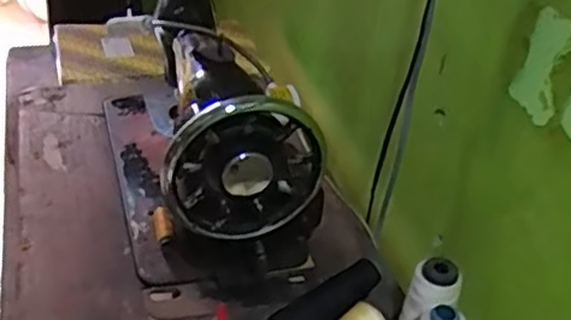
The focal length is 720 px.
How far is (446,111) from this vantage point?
71.0cm

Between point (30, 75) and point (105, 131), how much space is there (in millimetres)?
188

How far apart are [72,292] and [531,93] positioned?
0.448 meters

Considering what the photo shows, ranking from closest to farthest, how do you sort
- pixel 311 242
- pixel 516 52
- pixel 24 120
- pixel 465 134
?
pixel 516 52 → pixel 465 134 → pixel 311 242 → pixel 24 120

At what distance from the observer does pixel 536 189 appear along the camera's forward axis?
1.929 ft

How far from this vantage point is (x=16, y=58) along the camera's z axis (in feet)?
3.461

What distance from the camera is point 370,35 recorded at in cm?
85.1

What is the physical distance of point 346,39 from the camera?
2.967 ft

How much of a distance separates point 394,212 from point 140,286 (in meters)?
0.286

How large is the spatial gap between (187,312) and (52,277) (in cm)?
14.0

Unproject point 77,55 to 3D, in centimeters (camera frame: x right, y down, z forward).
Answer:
(-30.5, -15.3, 105.4)

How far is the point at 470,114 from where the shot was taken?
26.71 inches

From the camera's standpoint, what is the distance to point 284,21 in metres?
1.063

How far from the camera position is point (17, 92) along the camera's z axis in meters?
0.969

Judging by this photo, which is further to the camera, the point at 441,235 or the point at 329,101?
the point at 329,101

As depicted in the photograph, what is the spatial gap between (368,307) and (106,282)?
25.7 centimetres

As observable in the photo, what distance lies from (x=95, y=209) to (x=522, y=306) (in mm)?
442

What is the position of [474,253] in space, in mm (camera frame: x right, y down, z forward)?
(177, 87, 682)

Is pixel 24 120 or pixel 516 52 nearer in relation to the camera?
pixel 516 52

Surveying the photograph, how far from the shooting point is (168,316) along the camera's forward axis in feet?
2.170

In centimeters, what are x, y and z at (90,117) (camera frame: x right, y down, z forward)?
(-24.9, -5.5, 91.8)

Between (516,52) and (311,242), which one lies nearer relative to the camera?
(516,52)

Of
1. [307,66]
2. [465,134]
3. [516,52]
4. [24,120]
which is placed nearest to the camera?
[516,52]
